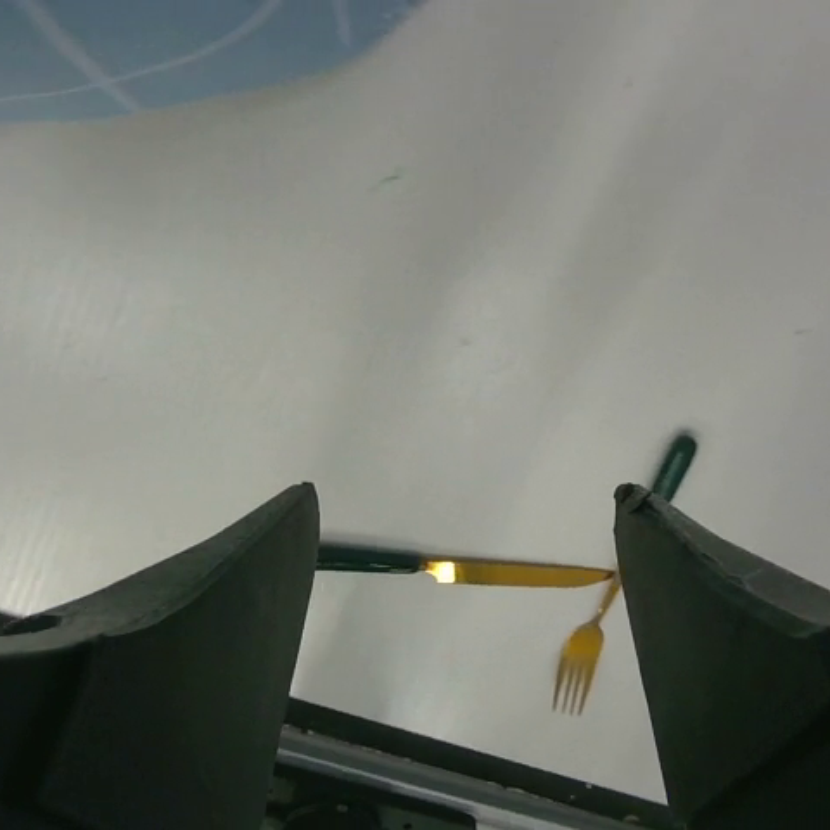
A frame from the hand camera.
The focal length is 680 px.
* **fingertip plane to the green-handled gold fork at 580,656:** 6.7 cm
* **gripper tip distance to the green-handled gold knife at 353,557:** 24.3 cm
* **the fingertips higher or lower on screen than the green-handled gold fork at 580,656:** higher
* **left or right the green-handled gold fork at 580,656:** right
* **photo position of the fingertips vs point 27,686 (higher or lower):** higher
